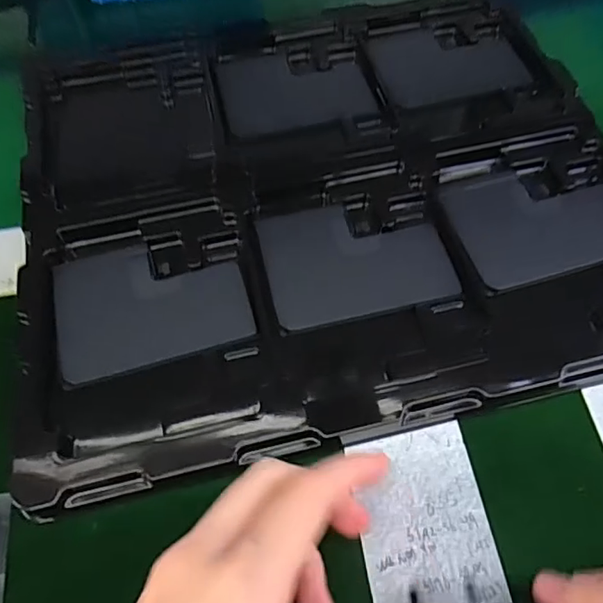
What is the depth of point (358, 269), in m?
0.272
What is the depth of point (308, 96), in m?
0.337
